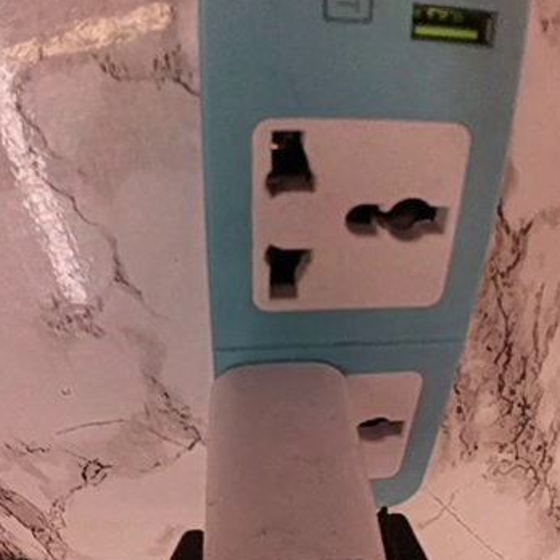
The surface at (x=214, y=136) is 31 mm above the work surface.
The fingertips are 56 mm off the work surface.
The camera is 108 mm above the work surface.
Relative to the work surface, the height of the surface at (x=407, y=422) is 31 mm.
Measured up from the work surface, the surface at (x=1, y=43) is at 0 mm.
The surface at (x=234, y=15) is 31 mm above the work surface.
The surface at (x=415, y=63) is 31 mm above the work surface.
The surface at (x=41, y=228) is 0 mm above the work surface.
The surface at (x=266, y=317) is 31 mm above the work surface.
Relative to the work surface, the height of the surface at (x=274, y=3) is 31 mm.
